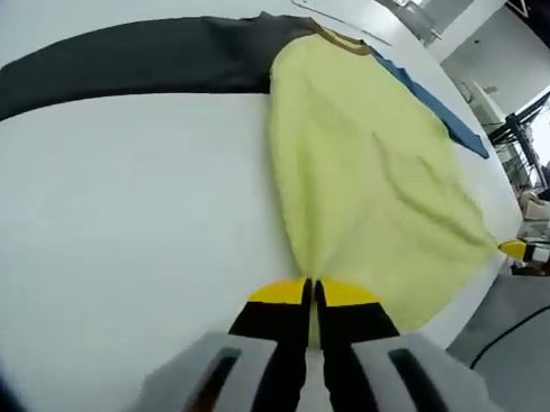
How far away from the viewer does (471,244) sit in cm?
22.8

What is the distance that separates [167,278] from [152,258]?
13mm

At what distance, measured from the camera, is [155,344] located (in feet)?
0.325

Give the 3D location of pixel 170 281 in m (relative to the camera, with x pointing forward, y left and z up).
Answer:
(0.116, 0.058, -0.042)

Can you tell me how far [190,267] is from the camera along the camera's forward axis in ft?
0.405

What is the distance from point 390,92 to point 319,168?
0.770ft

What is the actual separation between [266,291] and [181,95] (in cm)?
15.3

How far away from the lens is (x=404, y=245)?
17.9cm

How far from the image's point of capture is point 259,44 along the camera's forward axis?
0.712 feet

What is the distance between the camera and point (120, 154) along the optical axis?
0.128 metres

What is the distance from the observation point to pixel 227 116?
0.171 meters

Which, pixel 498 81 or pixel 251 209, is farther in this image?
pixel 498 81

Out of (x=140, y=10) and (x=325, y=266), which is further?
(x=140, y=10)

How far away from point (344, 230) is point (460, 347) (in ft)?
0.676

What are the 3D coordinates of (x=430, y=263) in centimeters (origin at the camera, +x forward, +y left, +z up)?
(18.7, -14.4, -5.9)

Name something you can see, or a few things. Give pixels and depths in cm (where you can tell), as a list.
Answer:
- white table [108, 219]: 11.3 cm
- long-sleeved shirt [372, 174]: 19.6 cm
- collar [333, 28]
- dark grey sleeve [119, 67]

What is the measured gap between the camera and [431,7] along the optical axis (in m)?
2.190

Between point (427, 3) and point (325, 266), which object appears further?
point (427, 3)
